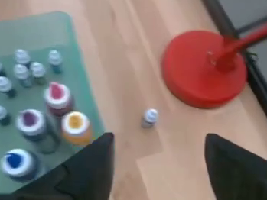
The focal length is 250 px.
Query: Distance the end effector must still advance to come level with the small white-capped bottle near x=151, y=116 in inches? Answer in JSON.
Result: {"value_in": 9.2}
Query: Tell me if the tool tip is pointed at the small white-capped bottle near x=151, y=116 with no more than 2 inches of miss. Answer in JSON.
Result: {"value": false}
